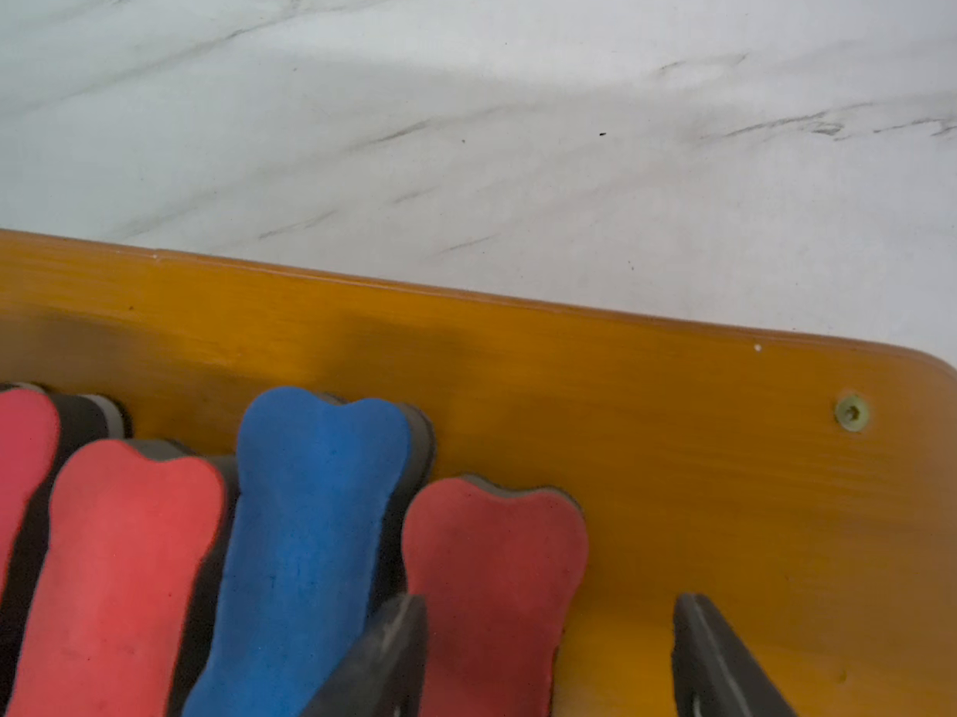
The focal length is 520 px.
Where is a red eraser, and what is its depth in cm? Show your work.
Location: (137, 510)
Edge pixels: (31, 607), (182, 641)
Apparent span = sqrt((182 - 31)**2 + (641 - 607)**2) = 155 px
True span ~ 3.3 cm
Depth = focal length * true span / apparent span = 520 * 3.3 / 155 = 11.1 cm
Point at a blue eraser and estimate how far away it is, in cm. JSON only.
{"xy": [332, 465], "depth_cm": 10.8}
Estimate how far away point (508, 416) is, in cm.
12.8
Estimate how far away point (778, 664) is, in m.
0.117
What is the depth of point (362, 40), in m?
0.308
